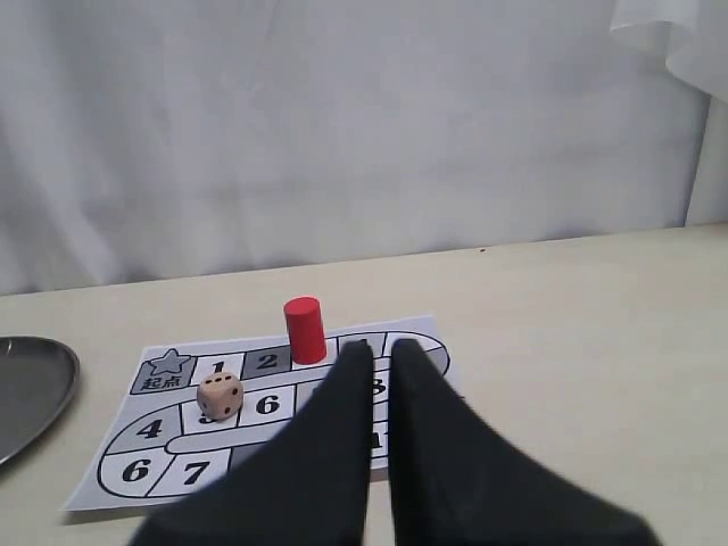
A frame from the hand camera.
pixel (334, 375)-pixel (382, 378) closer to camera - Pixel (334, 375).
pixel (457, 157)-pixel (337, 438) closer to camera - Pixel (337, 438).
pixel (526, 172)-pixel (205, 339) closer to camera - Pixel (205, 339).
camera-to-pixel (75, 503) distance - 15.6 inches.
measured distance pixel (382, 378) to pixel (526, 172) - 13.5 inches.
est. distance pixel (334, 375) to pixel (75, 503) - 15.4 inches.
